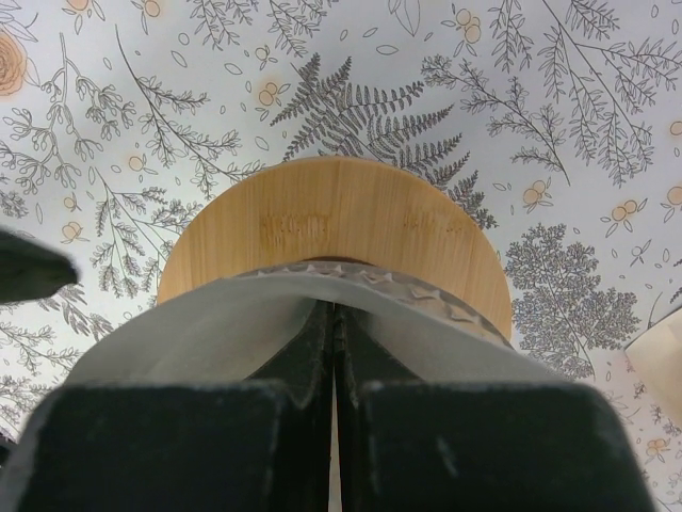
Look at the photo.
how far the spot at [223, 479] from the spot at [410, 113]
Measure in millimeters. Reply in plain English.
Approximately 251 millimeters.
How far is the spot at [223, 479] from me, looking through this camera (millimeters)? Reply in plain English.
Approximately 29 millimeters.
How far into the scene is the spot at [83, 160], counting from the camera (millimeters)? Reply in plain English.
It's about 263 millimeters away.
Find the depth of the spot at [210, 88]. Measure in millimeters. Reply in plain English.
Looks like 249 millimeters.
What's the distance to the spot at [410, 113] from the camera position (millimeters)? Reply in plain English.
Depth: 252 millimeters.
How far does the spot at [195, 160] lie from the point of view of this shot (millimeters)? Reply in plain English.
It's roughly 263 millimeters from the lens.
I'd like the distance from the camera to the spot at [249, 123]. Measure in millimeters. Reply in plain English.
Its depth is about 255 millimeters.
What's the straight distance from the spot at [210, 88] over to the spot at [195, 160] (millimeters)? Reply in plain English.
Best guess: 45 millimeters.
